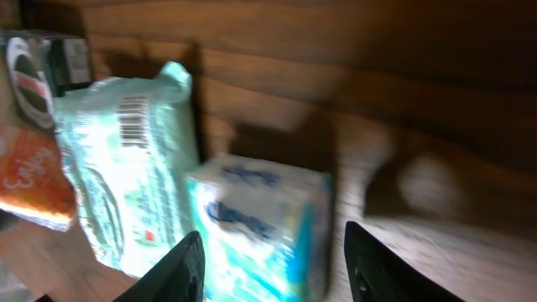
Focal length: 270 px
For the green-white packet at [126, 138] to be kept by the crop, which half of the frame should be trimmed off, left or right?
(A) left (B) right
(B)
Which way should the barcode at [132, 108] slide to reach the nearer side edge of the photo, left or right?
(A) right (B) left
(B)
